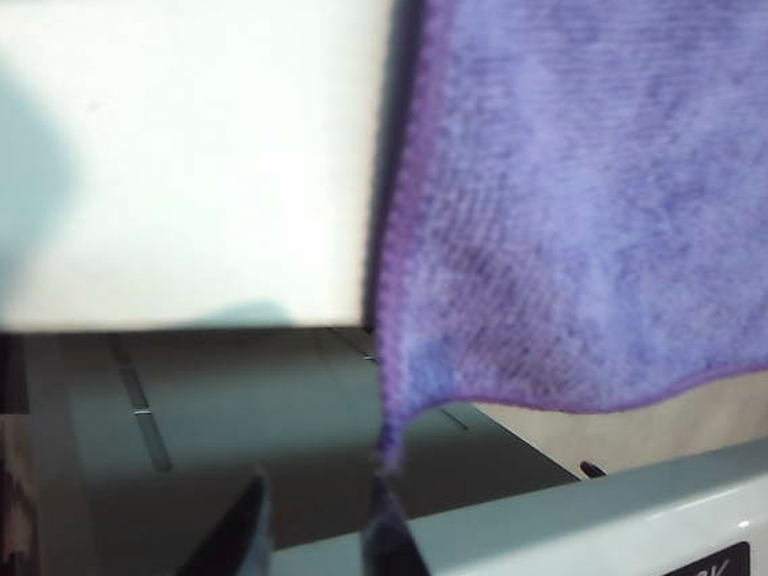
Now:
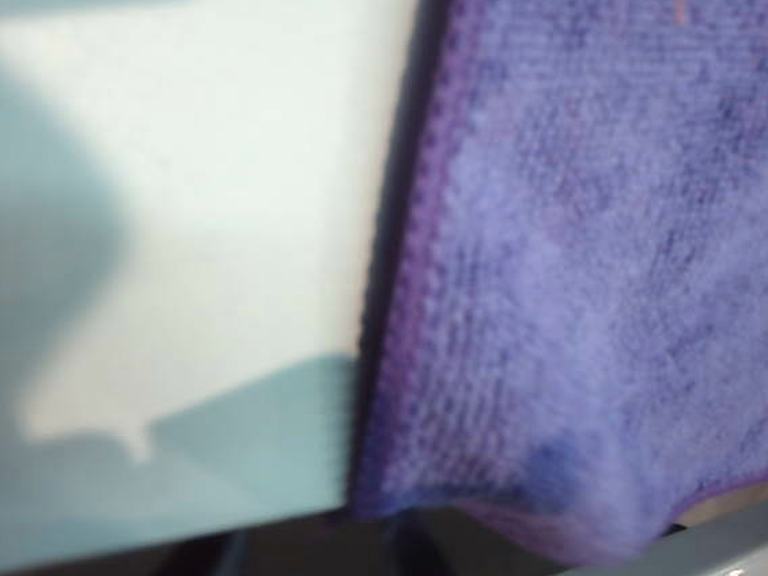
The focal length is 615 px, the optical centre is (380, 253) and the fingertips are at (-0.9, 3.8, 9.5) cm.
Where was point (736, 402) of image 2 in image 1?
[733, 276]
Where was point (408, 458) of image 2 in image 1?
[423, 250]
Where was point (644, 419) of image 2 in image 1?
[643, 274]
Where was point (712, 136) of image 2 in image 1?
out of view
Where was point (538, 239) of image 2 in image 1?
[534, 61]
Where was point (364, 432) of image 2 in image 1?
[386, 227]
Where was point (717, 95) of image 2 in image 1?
out of view
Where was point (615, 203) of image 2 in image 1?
[602, 36]
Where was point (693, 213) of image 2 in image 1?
[678, 60]
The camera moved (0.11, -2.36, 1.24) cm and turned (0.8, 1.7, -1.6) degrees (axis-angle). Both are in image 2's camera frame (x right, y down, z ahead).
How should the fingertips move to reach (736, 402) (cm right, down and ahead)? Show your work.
In image 1: (733, 276)
Lens distortion: small
Without the rotation = (733, 276) rotated by (-0.8, -1.7, 1.6) degrees = (709, 294)
Parallax in y = 294 - 402 = -108 px
Pixels from centre = 294 - 253 = 41 px
Depth = (focal length * move down - pixels from centre * move ahead) / parallax = (615 * (-2.36) - 41 * 1.24) / (-108) = (-1451.4 - 50.84) / (-108) = -1502.24 / (-108) = 13.9 cm
Right of the camera = (x - centre x) * depth / focal length = (736 - 380) * 13.9 / 615 = 8.0 cm
Down from the camera = (y - centre y) * depth / focal length = (402 - 253) * 13.9 / 615 = 3.4 cm
Offset = (right, down, depth) - fingertips = (8.0, 3.4, 13.9) - (-0.9, 3.8, 9.5) = (8.9, -0.4, 4.4) cm
Is that point where the fingertips would close? no
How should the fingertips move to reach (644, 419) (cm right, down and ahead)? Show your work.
In image 1: (643, 274)
Lens distortion: small
Without the rotation = (643, 274) rotated by (-0.8, -1.7, 1.6) degrees = (621, 289)
Parallax in y = 289 - 419 = -130 px
Pixels from centre = 289 - 253 = 36 px
Depth = (focal length * move down - pixels from centre * move ahead) / parallax = (615 * (-2.36) - 36 * 1.24) / (-130) = (-1451.4 - 44.64) / (-130) = -1496.04 / (-130) = 11.5 cm
Right of the camera = (x - centre x) * depth / focal length = (644 - 380) * 11.5 / 615 = 4.9 cm
Down from the camera = (y - centre y) * depth / focal length = (419 - 253) * 11.5 / 615 = 3.1 cm
Offset = (right, down, depth) - fingertips = (4.9, 3.1, 11.5) - (-0.9, 3.8, 9.5) = (5.8, -0.7, 2.0) cm
Is that point where the fingertips would close? no
